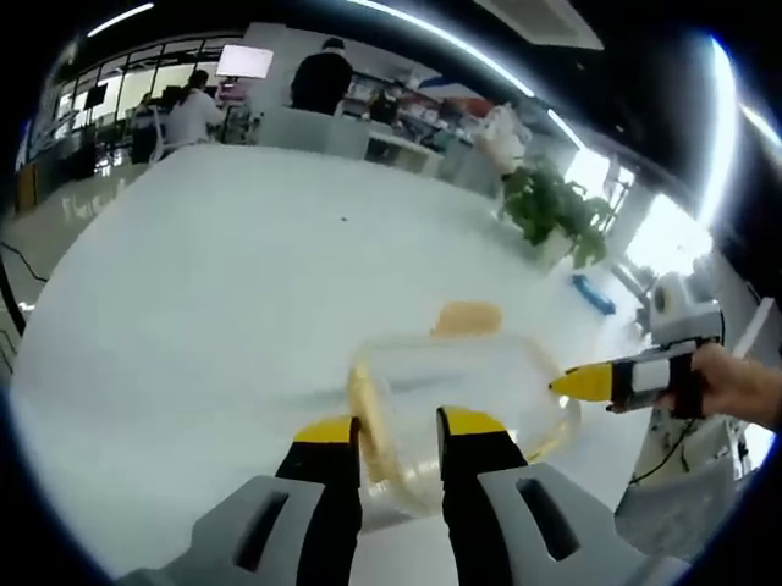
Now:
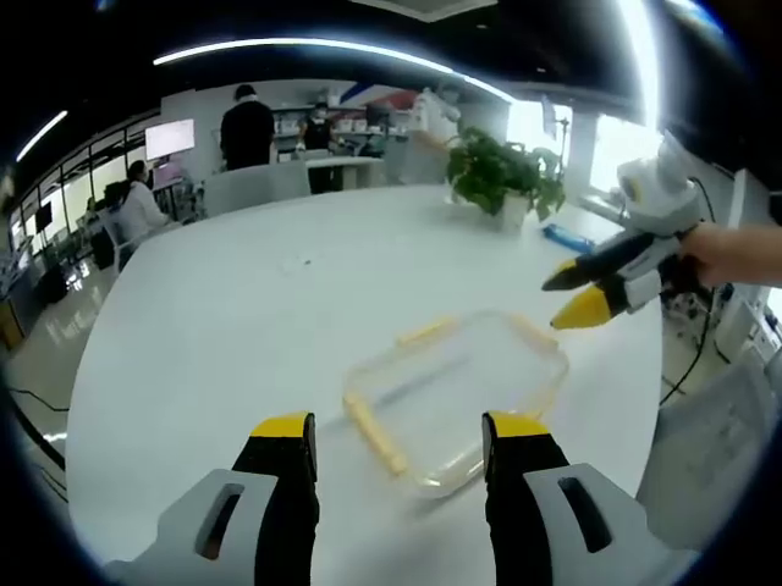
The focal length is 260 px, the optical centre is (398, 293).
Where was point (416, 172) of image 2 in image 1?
[469, 178]
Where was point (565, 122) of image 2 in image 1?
[625, 186]
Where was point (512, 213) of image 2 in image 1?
[553, 249]
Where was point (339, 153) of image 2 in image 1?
[400, 133]
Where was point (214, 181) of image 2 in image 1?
[276, 114]
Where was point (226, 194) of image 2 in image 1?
[284, 130]
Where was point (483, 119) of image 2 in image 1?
[549, 152]
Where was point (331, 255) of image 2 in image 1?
[367, 222]
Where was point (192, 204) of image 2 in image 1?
[243, 132]
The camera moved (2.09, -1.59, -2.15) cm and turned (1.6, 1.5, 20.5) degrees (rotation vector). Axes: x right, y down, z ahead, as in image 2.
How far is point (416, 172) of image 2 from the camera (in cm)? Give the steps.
In image 1: (469, 178)
Lens distortion: too large to triangulate
Depth by eye ≈ 137.7 cm
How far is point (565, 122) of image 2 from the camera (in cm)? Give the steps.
In image 1: (625, 186)
Lens distortion: too large to triangulate
Depth by eye ≈ 146.4 cm
